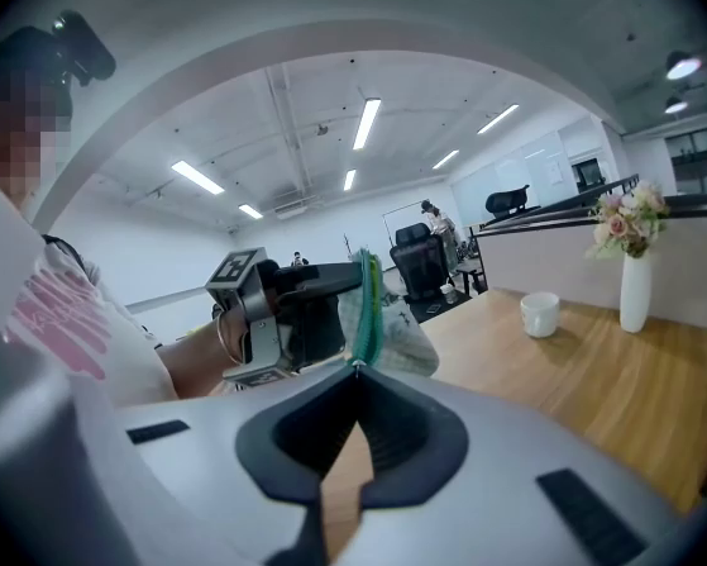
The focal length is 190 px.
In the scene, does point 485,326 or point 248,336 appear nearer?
point 248,336

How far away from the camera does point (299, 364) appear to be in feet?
0.65

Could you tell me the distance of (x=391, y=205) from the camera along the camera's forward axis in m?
5.18

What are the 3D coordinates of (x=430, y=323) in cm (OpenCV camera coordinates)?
(28.1, 15.0, 66.3)

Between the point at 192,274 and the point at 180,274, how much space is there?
342 mm

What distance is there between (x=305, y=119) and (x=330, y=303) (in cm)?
360.8

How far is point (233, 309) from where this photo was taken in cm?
20.0

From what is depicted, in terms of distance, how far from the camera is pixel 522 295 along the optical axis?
0.56 metres

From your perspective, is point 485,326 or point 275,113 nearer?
point 485,326

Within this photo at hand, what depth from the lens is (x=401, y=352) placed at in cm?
18.7

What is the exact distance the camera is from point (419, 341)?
0.19 meters

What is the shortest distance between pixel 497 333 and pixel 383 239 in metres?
5.06

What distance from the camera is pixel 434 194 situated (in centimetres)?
517.8

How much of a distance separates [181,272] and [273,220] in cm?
277.7

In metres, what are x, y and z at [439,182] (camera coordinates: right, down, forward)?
(2.668, -3.084, 5.161)

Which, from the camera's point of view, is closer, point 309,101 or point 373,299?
point 373,299

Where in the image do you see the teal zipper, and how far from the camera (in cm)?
[368, 299], 18.2 cm

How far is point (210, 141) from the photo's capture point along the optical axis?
203.4 centimetres
